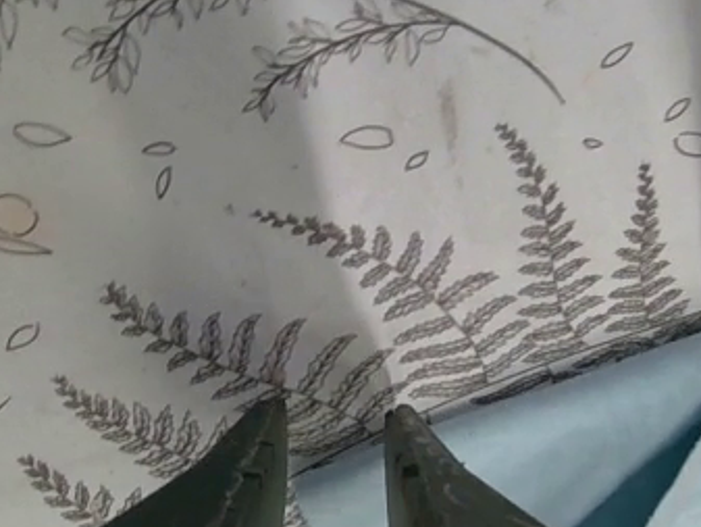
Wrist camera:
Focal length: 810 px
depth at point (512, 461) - 156 mm
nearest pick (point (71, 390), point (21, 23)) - point (21, 23)
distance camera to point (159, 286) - 138 mm
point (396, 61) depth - 132 mm
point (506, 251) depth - 146 mm
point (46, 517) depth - 150 mm
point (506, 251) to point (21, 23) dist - 87 mm
